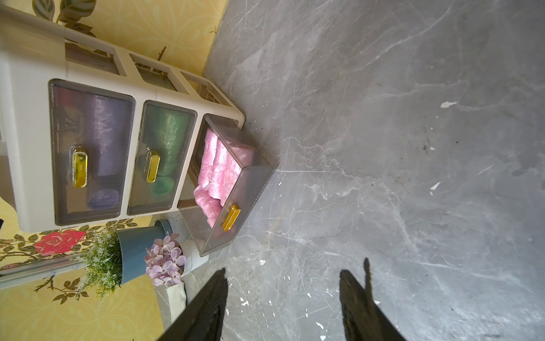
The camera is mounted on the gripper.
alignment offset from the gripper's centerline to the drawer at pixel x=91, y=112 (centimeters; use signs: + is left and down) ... (20.7, -4.8)
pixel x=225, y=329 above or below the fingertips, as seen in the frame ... below
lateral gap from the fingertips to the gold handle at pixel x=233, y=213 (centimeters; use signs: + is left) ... 6.9
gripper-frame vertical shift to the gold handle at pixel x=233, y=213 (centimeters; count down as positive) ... 9.4
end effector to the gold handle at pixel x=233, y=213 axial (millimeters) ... 169
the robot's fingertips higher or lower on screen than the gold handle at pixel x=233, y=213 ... lower
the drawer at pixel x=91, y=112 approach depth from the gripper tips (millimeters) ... 150
